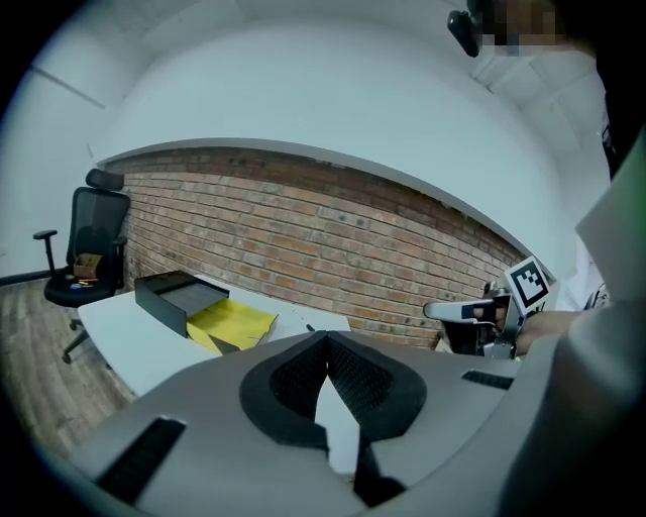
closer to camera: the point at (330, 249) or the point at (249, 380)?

point at (249, 380)

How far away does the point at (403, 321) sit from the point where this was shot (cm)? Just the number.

71.4

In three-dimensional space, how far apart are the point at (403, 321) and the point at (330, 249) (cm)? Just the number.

53.7

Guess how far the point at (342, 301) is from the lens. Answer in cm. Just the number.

70.4

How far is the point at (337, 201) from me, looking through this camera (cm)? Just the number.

67.5

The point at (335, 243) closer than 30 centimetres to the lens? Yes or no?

no

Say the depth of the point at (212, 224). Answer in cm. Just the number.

67.6

